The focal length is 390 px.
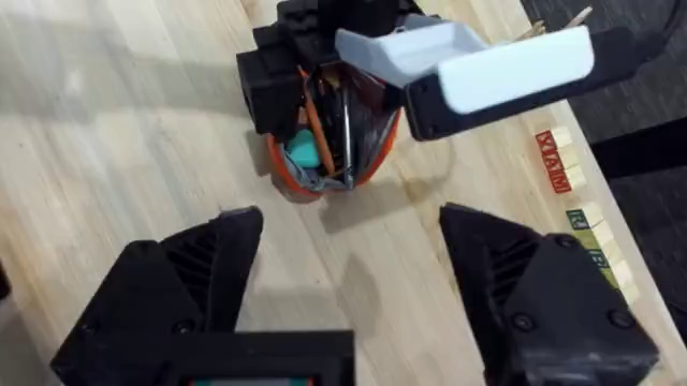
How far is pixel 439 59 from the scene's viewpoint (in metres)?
0.209

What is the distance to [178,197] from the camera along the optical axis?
0.419 m

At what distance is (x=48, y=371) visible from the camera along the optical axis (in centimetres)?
36.3

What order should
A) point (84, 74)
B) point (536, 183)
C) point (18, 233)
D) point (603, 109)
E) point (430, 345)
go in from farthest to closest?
point (603, 109) > point (536, 183) > point (430, 345) > point (84, 74) > point (18, 233)

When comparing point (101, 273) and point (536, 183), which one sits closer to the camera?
point (101, 273)

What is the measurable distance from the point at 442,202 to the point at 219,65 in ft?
1.050

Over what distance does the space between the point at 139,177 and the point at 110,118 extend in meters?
0.069

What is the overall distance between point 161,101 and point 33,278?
21.1 centimetres

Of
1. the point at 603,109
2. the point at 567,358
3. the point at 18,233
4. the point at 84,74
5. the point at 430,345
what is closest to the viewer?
the point at 567,358

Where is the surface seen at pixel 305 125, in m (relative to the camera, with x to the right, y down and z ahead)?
(-0.047, -0.068, 0.433)

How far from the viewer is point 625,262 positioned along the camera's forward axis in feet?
1.796

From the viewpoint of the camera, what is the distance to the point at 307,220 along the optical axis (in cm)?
45.6

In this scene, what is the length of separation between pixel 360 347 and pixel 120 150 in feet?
1.111

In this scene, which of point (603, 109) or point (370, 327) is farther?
point (603, 109)

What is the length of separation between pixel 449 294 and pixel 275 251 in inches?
8.85

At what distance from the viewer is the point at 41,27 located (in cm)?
40.4

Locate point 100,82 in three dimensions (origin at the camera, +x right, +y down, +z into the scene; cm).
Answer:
(-26.1, -11.1, 41.3)

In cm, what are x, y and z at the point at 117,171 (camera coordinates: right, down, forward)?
(-23.8, -1.7, 40.6)

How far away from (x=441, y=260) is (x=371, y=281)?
97 millimetres

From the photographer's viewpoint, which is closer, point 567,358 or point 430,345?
point 567,358

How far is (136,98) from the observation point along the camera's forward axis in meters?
0.421

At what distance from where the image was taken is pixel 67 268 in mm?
380

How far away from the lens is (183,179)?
1.388ft
